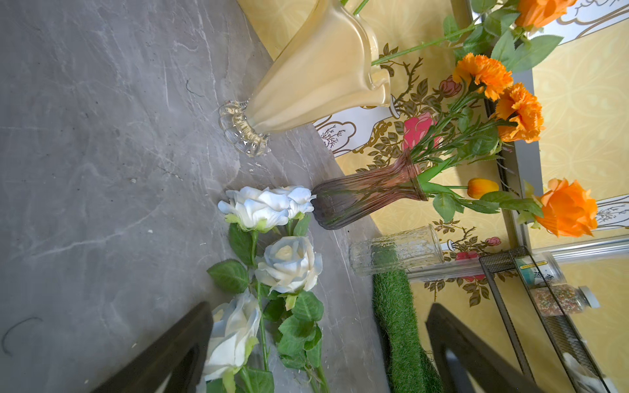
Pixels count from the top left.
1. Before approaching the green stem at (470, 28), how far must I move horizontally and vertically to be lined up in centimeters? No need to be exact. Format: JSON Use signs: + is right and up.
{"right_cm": 23, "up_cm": 14}
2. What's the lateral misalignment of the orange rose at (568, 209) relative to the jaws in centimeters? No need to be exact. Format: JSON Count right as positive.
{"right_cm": 30}
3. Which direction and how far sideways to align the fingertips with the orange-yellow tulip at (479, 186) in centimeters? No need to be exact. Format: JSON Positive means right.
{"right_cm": 28}
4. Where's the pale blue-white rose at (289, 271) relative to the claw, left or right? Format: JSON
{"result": "left"}
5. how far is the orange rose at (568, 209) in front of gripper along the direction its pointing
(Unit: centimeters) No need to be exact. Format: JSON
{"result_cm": 16}
